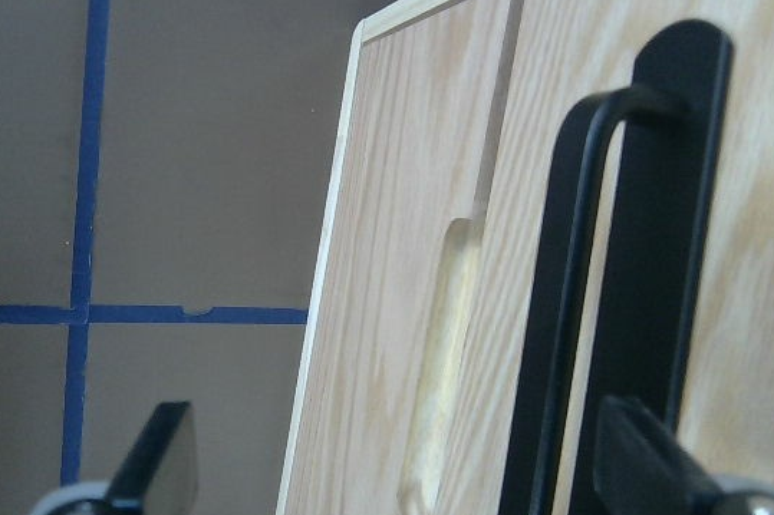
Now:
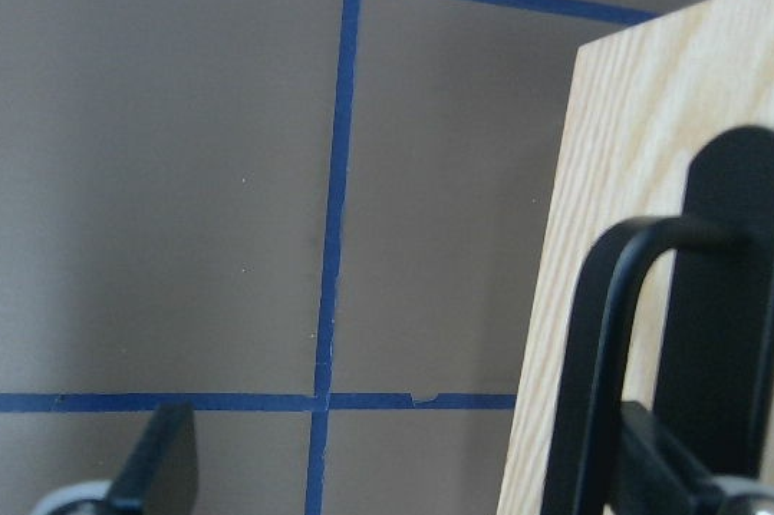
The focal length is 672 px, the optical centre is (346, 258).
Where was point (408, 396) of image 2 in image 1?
[179, 309]
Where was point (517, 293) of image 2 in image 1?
[296, 205]
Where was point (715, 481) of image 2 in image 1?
on the gripper
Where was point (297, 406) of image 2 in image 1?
[52, 319]
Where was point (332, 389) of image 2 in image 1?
[92, 301]
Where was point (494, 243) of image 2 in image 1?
[270, 152]
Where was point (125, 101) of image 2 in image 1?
out of view
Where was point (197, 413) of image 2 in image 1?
out of view
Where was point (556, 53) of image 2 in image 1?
out of view
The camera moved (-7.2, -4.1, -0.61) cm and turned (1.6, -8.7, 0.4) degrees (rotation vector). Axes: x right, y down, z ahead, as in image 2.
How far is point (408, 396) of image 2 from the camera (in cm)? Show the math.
Match in image 1: (179, 309)
Lens distortion: small
Corrected for the turn = (179, 309) rotated by (-1.6, 8.7, -0.4) degrees = (284, 327)
Disparity in x = 284 − 408 = -124 px
Pixels from centre = 284 − 346 = -62 px
Depth = (focal length × move right − pixels from centre × move ahead) ÷ disparity = (672 × (-7.2) − (-62) × (-0.61)) ÷ (-124) = (-4838.4 − 37.82) ÷ (-124) = -4876.22 ÷ (-124) = 39.3 cm
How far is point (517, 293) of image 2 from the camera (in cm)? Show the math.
Match in image 1: (296, 205)
Lens distortion: small
Corrected for the turn = (296, 205) rotated by (-1.6, 8.7, -0.4) degrees = (398, 224)
Disparity in x = 398 − 517 = -119 px
Pixels from centre = 398 − 346 = 52 px
Depth = (focal length × move right − pixels from centre × move ahead) ÷ disparity = (672 × (-7.2) − 52 × (-0.61)) ÷ (-119) = (-4838.4 − (-31.72)) ÷ (-119) = -4806.68 ÷ (-119) = 40.4 cm
